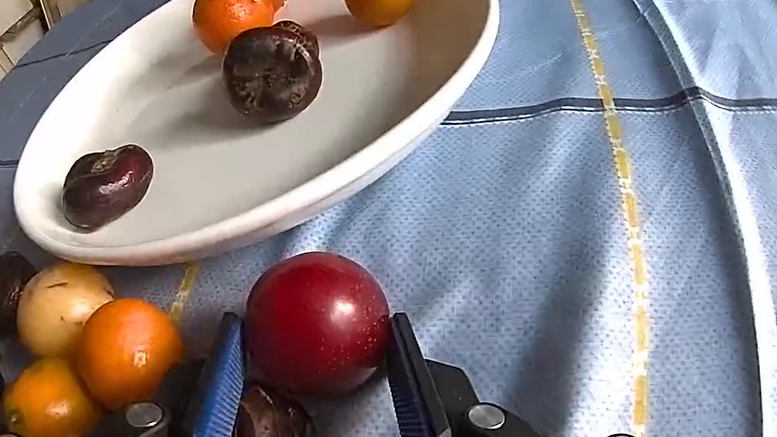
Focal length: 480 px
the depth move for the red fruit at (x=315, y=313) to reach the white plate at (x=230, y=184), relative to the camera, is farther
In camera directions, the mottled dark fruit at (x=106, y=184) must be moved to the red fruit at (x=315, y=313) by 89 millimeters right, 35 millimeters down and 77 millimeters back.
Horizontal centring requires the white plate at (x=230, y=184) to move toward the right.
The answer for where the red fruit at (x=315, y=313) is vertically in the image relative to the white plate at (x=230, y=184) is down.
